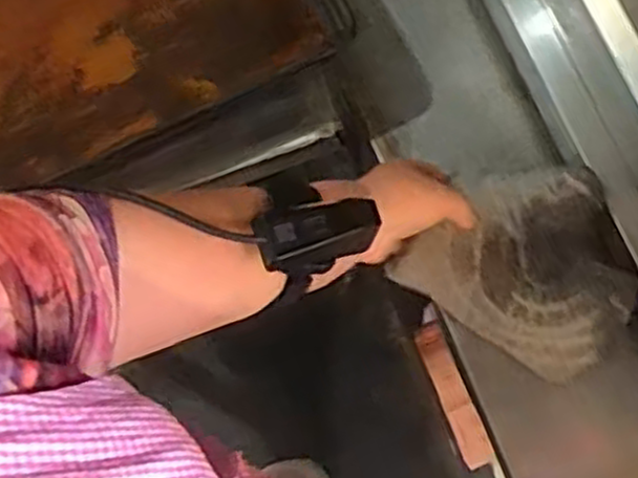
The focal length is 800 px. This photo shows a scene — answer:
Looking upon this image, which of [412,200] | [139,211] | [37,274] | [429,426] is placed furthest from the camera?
[429,426]

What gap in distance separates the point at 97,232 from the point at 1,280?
80 mm

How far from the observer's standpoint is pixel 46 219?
1.270 ft

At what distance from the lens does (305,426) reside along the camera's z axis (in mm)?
1366

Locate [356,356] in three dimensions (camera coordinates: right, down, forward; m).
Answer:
(0.063, 0.200, 1.363)

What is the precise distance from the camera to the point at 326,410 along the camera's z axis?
136.5 cm

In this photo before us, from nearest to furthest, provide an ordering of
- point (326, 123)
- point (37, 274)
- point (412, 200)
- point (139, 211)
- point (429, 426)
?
point (37, 274), point (139, 211), point (412, 200), point (326, 123), point (429, 426)

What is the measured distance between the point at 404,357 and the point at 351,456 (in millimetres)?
187

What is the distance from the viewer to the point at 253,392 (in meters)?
1.378

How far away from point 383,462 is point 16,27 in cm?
89.6

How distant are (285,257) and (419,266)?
7.74 inches

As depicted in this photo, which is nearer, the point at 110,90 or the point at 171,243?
the point at 171,243

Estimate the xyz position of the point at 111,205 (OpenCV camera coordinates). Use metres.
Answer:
(-0.109, -0.017, 0.427)

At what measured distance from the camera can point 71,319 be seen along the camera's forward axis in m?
0.377

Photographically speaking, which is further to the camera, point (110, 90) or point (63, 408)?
point (110, 90)

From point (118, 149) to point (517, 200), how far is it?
1.131ft

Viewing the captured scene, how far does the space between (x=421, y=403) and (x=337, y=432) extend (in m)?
0.151

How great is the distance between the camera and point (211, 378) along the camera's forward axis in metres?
1.377

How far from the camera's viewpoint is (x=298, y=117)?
2.365ft

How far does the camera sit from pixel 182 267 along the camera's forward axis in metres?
0.447

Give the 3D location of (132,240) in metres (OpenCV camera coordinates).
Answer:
(-0.099, 0.001, 0.431)

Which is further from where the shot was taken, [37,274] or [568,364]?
[568,364]

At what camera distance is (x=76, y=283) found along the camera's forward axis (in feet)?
1.260
